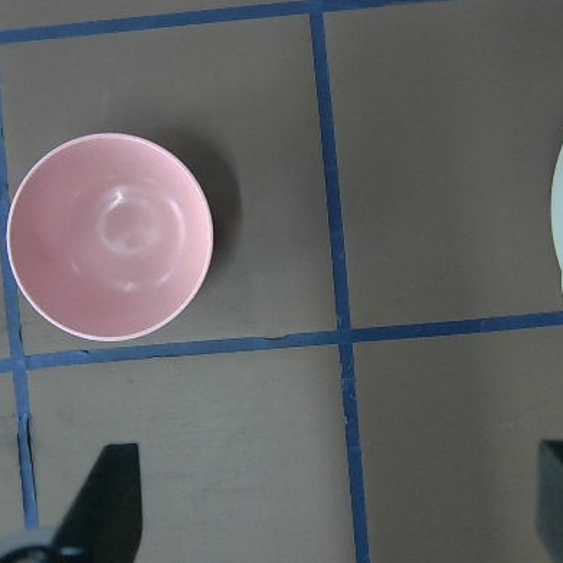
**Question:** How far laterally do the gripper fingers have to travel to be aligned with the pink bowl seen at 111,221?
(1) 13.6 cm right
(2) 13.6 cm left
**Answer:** 2

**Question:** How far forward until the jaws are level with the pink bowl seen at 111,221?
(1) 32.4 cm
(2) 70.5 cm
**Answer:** 1

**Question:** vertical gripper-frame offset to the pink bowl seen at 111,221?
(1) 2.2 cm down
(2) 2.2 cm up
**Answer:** 2

